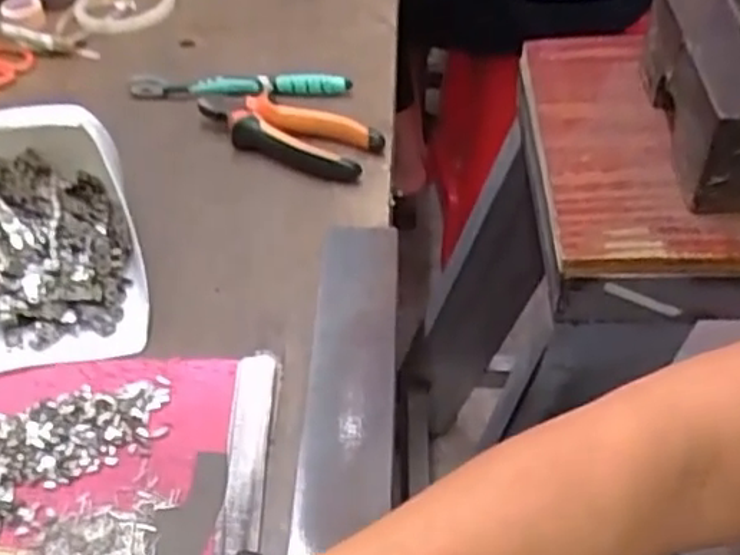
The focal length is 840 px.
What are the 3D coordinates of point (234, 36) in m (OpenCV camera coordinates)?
(-0.128, -0.225, 0.797)

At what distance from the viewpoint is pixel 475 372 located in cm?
114.5

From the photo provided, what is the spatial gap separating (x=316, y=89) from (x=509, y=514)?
45.4cm

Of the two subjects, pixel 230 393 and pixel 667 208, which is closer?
pixel 230 393

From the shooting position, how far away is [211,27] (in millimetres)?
798

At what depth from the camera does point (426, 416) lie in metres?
1.20

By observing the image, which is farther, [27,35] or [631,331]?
[27,35]

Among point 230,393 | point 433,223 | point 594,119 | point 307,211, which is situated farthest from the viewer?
point 433,223

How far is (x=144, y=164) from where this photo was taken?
2.132ft

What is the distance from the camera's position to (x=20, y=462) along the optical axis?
424 millimetres

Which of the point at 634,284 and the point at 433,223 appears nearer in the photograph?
the point at 634,284

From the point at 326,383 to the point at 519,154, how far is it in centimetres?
46.6

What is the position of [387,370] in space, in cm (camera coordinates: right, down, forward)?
(1.0, 5.3, 47.9)

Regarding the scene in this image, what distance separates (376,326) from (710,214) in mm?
279

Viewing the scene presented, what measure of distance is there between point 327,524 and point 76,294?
22.0 centimetres

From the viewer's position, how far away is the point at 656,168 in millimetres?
672

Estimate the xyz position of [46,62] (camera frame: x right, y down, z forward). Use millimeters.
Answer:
(-297, -197, 763)

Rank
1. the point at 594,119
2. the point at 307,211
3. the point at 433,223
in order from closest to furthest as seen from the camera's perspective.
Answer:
the point at 307,211, the point at 594,119, the point at 433,223

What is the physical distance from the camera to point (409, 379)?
3.787 ft

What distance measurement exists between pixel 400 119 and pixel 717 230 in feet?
2.80

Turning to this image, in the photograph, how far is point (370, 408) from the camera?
0.46 meters

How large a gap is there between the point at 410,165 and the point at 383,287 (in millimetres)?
979

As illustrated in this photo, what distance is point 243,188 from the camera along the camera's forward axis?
624mm
